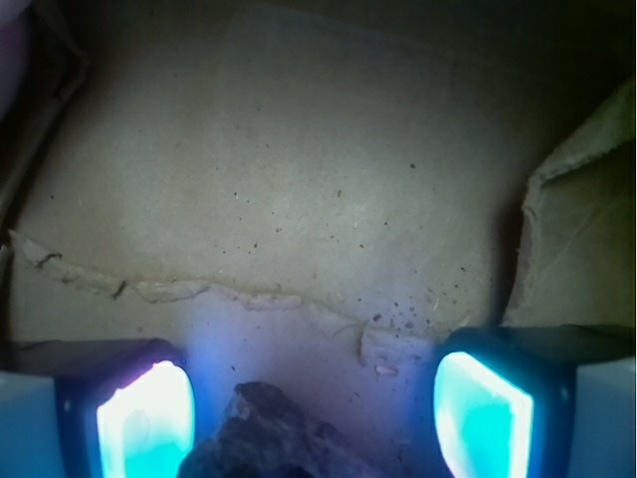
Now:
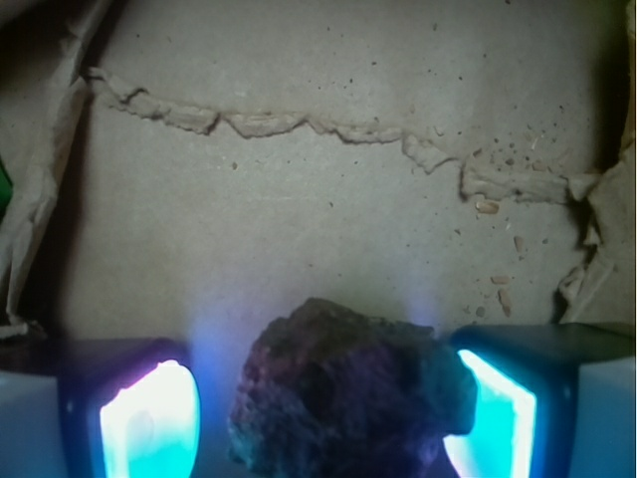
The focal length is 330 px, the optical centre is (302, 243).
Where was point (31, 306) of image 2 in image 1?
out of view
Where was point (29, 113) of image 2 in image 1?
out of view
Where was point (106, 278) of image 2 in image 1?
out of view
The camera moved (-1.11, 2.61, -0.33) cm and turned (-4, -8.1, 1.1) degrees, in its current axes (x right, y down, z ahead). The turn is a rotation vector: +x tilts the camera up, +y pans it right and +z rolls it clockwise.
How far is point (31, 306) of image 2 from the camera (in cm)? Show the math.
Match in image 1: out of view, so can't triangulate
Estimated depth ~ 6.2 cm
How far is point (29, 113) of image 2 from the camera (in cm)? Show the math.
Match in image 1: out of view, so can't triangulate
Estimated depth ~ 6.1 cm
